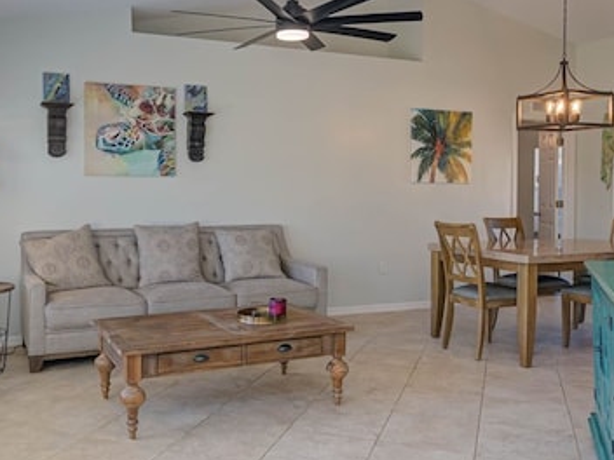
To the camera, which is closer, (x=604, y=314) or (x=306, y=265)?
(x=604, y=314)

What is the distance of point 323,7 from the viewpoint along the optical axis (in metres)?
4.11

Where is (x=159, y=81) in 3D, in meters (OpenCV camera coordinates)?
(-1.27, -1.28, 5.78)

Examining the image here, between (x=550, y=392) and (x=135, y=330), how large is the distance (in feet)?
8.45

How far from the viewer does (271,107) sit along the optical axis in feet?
20.8

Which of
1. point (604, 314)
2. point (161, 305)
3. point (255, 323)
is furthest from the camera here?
point (161, 305)

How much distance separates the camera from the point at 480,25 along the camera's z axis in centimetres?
736

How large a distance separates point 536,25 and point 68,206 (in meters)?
5.36

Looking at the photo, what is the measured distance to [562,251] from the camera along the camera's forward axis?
530cm

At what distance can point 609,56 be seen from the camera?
25.1ft

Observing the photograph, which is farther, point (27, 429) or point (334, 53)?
point (334, 53)

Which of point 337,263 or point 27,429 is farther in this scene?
point 337,263

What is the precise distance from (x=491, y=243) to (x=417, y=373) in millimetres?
1620

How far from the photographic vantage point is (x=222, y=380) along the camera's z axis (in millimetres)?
4535

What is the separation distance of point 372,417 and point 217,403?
2.95ft

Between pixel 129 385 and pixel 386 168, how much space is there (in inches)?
161

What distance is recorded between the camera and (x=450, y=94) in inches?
285

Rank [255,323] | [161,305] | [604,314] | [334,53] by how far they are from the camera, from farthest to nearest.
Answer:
[334,53], [161,305], [255,323], [604,314]

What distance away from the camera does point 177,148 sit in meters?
5.90

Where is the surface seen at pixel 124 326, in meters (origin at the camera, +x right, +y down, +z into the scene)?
(-1.05, 0.55, 3.97)

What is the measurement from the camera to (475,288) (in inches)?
211

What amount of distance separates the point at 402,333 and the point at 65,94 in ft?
11.3

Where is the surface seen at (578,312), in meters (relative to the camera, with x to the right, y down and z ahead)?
(2.31, 0.70, 6.14)
